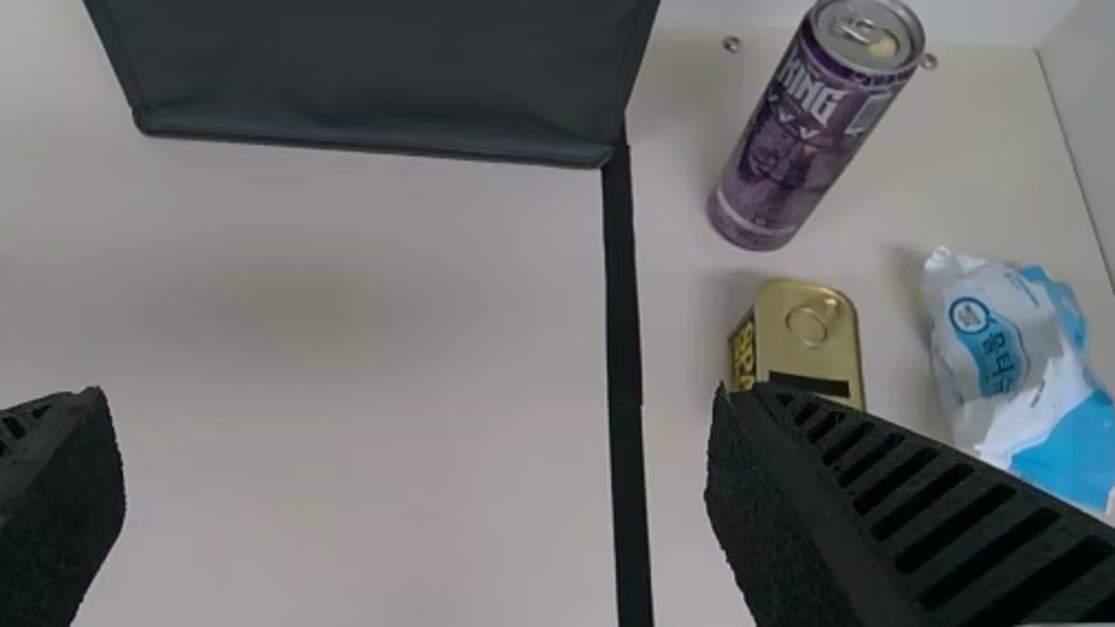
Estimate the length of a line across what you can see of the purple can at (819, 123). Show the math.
Physical size ≈ 5.4 cm
Edge pixels: (769, 88), (857, 150)
Apparent size = √((857 − 769)² + (150 − 88)²) = 108 px
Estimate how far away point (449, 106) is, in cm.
50.1
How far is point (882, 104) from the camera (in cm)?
40.5
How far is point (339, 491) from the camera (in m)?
0.439
